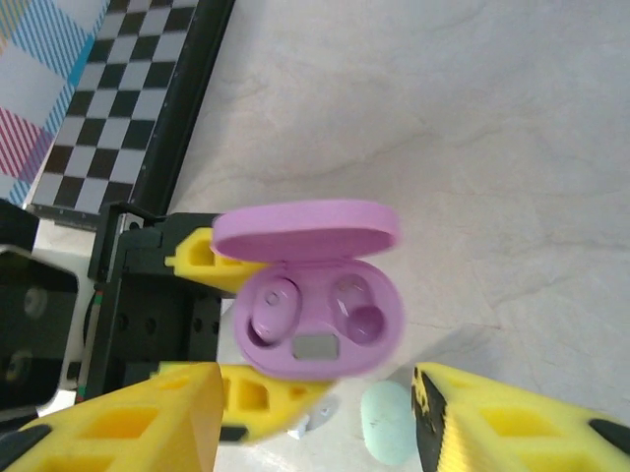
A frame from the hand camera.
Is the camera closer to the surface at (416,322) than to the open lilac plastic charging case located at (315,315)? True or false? False
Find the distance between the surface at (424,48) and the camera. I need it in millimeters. 396 mm
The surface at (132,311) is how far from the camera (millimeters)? 152 mm
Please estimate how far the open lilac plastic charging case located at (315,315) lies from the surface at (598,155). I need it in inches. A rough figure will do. 12 in
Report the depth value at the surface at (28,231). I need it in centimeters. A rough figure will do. 12 cm
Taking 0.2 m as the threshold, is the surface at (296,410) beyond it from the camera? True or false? False
